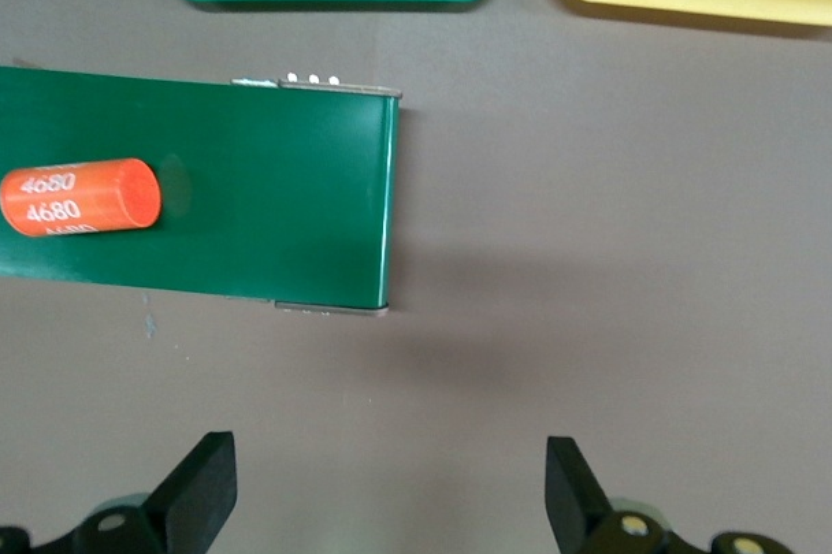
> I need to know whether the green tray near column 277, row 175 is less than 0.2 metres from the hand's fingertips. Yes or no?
no
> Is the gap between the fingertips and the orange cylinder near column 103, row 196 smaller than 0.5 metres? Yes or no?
yes
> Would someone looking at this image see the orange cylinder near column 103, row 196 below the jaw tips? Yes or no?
no
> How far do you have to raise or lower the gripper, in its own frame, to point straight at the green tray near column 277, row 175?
up by 0.092 metres
